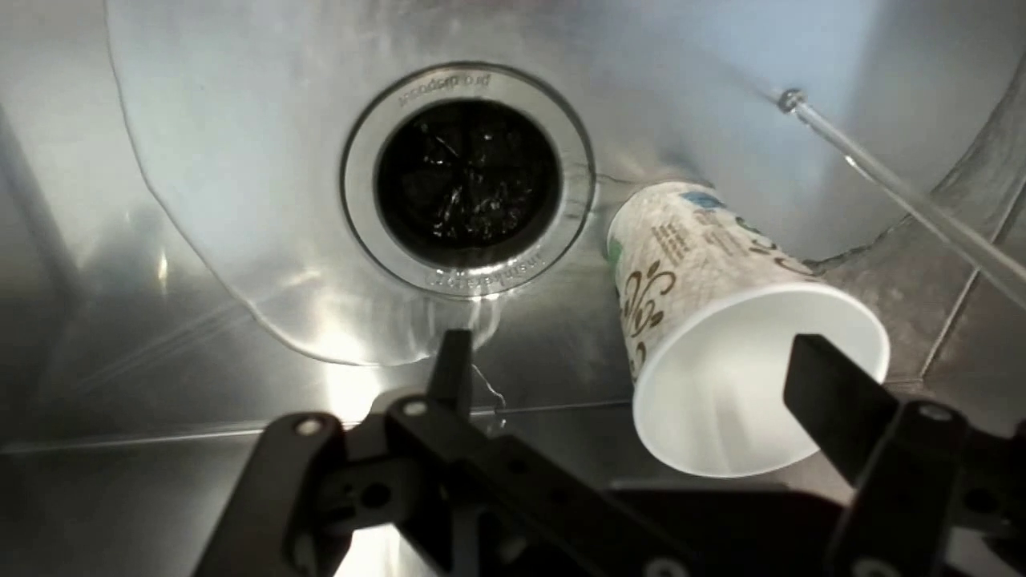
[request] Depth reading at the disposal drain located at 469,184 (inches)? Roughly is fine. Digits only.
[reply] 11
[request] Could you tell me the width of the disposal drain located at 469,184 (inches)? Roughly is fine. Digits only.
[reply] 5
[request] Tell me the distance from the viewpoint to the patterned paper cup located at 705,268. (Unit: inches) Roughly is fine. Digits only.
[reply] 8
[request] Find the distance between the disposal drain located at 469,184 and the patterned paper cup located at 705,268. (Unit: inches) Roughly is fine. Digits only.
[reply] 5
